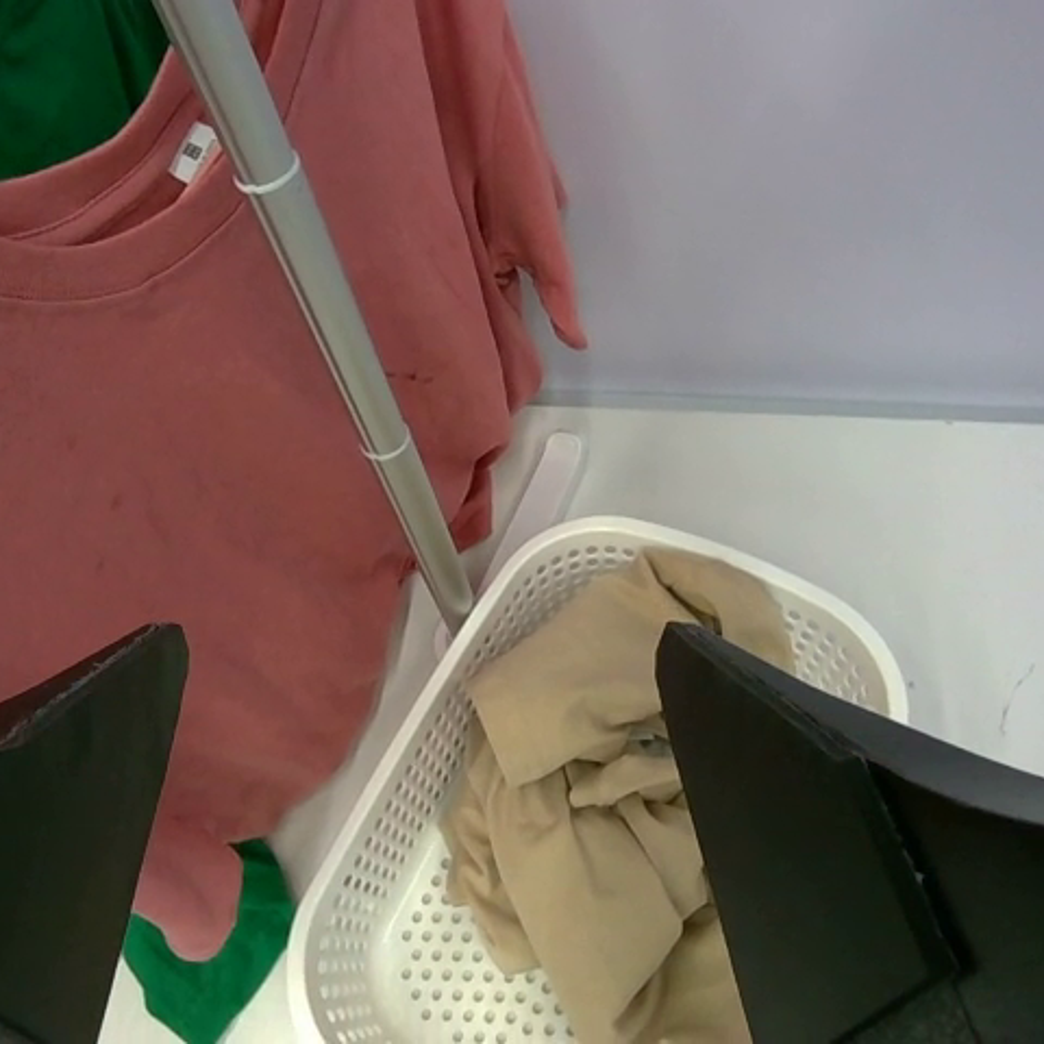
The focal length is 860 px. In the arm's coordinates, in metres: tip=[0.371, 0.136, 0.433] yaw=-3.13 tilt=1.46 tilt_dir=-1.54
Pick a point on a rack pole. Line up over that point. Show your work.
Rack pole: at (207, 33)
Spot straight below the gripper: (558, 938)
Offset right in the picture ≈ -0.051 m
Offset up in the picture ≈ 0.173 m
Picture right, in the arm's axes = (cos(yaw), sin(yaw)) = (cos(-3.13), sin(-3.13)) = (-1.000, -0.012)
Picture up, in the arm's axes = (-sin(yaw), cos(yaw)) = (0.012, -1.000)
Move = offset right × picture right + offset up × picture up = -0.051 × (-1.000, -0.012) + 0.173 × (0.012, -1.000) = (0.053, -0.172) m
Target = tip + move = (0.371, 0.136) + (0.053, -0.172) = (0.424, -0.036) m
Length of the move = √(0.053² + (-0.172)²) = 0.180 m
Lined up before moving (within 0.02 m)? 0.180 ≥ 0.02, so no
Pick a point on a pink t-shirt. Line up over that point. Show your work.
Pink t-shirt: at (85, 436)
Spot straight below the gripper: (558, 938)
Offset right in the picture ≈ -0.136 m
Offset up in the picture ≈ 0.131 m
Picture right, in the arm's axes = (cos(yaw), sin(yaw)) = (cos(-3.13), sin(-3.13)) = (-1.000, -0.012)
Picture up, in the arm's axes = (-sin(yaw), cos(yaw)) = (0.012, -1.000)
Move = offset right × picture right + offset up × picture up = -0.136 × (-1.000, -0.012) + 0.131 × (0.012, -1.000) = (0.138, -0.129) m
Target = tip + move = (0.371, 0.136) + (0.138, -0.129) = (0.509, 0.007) m
Length of the move = √(0.138² + (-0.129)²) = 0.189 m
Lined up before moving (within 0.02 m)? 0.189 ≥ 0.02, so no
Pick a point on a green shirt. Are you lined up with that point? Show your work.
Green shirt: at (33, 81)
Spot straight below the gripper: (558, 938)
Offset right in the picture ≈ -0.170 m
Offset up in the picture ≈ 0.290 m
Picture right, in the arm's axes = (cos(yaw), sin(yaw)) = (cos(-3.13), sin(-3.13)) = (-1.000, -0.012)
Picture up, in the arm's axes = (-sin(yaw), cos(yaw)) = (0.012, -1.000)
Move = offset right × picture right + offset up × picture up = -0.170 × (-1.000, -0.012) + 0.290 × (0.012, -1.000) = (0.173, -0.288) m
Target = tip + move = (0.371, 0.136) + (0.173, -0.288) = (0.544, -0.152) m
Length of the move = √(0.173² + (-0.288)²) = 0.336 m
Lined up (within 0.02 m)? 0.336 ≥ 0.02, so no
